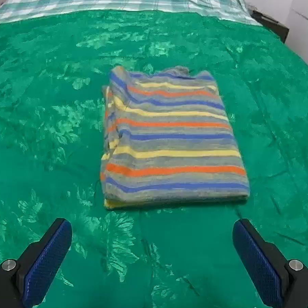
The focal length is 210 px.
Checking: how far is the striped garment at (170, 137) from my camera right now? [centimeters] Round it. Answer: 28 cm from the camera.
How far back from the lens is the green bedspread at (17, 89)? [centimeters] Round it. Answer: Maybe 36 cm.
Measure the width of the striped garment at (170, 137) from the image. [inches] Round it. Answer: I'd put it at 7 in.
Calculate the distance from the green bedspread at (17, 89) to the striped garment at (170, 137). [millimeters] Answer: Close to 337 mm.
